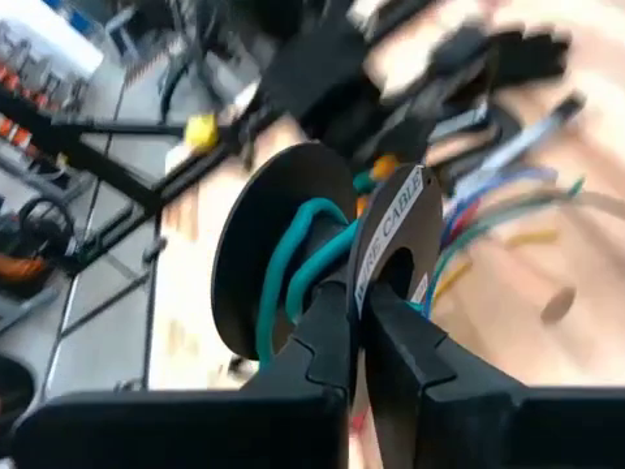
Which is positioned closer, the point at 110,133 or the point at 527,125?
the point at 527,125

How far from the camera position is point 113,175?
0.741m

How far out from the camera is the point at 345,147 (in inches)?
10.19

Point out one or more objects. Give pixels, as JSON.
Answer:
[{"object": "black spool", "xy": [245, 245]}]

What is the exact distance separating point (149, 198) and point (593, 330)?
2.387 ft

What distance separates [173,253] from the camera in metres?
0.711

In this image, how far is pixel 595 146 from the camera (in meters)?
0.377

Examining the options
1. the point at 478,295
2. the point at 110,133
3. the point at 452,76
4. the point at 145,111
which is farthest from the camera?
the point at 145,111

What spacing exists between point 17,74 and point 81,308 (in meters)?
3.926

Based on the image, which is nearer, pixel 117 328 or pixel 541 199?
pixel 541 199

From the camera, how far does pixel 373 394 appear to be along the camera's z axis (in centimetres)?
8.8

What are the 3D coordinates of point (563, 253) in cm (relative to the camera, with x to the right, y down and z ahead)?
(20.5, 1.5, 34.4)

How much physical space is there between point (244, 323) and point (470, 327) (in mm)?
285

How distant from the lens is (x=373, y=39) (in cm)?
68.1

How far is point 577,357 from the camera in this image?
0.987 feet

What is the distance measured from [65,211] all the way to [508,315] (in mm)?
3734

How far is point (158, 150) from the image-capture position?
3116 millimetres

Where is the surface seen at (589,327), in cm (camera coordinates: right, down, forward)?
(20.2, 6.8, 30.6)
